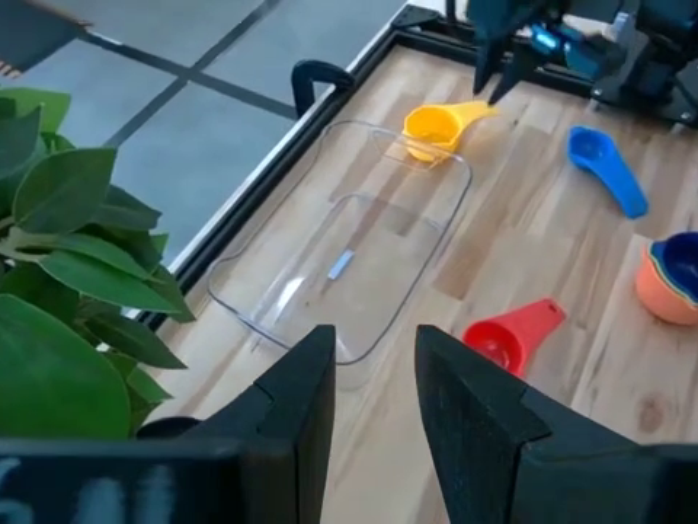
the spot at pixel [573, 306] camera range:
50.3cm.
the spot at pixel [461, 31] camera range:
75.1cm.
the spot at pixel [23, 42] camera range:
241.1cm.
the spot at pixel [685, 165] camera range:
59.7cm.
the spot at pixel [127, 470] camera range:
3.5cm.
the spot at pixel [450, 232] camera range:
56.3cm.
